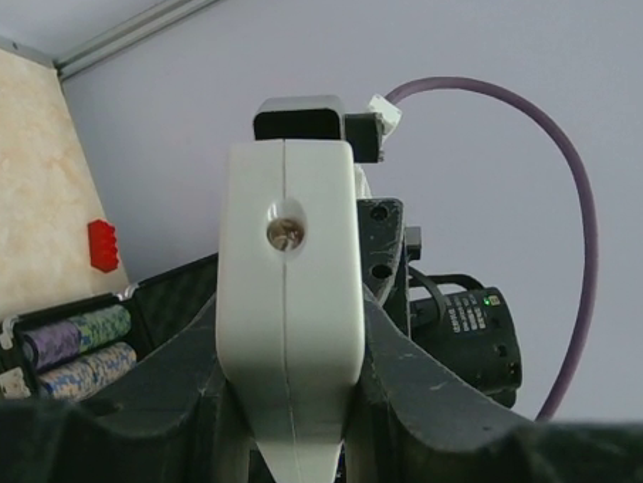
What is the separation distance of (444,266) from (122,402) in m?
0.79

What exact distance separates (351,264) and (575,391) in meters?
0.81

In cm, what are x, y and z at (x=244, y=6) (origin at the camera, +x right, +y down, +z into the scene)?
(-11.3, -34.3, 87.7)

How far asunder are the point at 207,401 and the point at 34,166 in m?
0.74

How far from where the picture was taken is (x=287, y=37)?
86.7cm

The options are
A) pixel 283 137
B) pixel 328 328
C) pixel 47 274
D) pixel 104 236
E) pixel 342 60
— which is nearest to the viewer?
pixel 328 328

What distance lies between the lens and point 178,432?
61 millimetres

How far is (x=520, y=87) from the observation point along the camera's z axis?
2.658 feet

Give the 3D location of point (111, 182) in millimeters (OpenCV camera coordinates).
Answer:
(-324, -91, 925)

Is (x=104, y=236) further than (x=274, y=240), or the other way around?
(x=104, y=236)

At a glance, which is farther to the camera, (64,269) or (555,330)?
(555,330)

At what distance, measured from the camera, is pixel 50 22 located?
81.0cm

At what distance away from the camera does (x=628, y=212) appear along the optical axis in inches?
31.11

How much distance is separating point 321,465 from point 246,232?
0.07 meters

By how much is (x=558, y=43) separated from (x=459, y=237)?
11.19 inches

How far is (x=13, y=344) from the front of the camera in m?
0.54

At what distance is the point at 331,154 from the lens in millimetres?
92

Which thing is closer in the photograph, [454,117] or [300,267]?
[300,267]

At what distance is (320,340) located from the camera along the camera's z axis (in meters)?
0.08

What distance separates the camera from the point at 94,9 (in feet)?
2.70

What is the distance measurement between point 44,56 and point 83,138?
0.435 feet

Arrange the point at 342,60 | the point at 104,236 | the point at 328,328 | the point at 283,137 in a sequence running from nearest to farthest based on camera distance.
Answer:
the point at 328,328 < the point at 283,137 < the point at 104,236 < the point at 342,60

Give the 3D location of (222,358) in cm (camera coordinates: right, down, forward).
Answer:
(-1.5, 1.7, 8.9)
